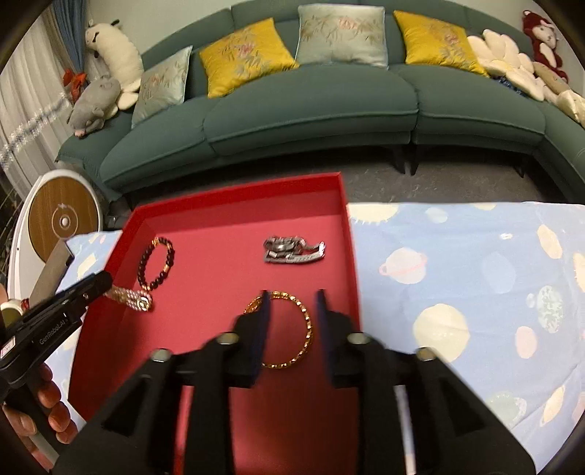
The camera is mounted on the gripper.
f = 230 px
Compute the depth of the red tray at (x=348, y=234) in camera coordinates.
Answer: 5.6 in
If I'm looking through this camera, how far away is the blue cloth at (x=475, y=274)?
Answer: 5.5 in
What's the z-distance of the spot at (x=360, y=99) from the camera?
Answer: 21.4 in
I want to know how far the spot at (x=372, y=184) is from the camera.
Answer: 31.3 in
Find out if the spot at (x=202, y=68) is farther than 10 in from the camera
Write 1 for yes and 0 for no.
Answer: 1
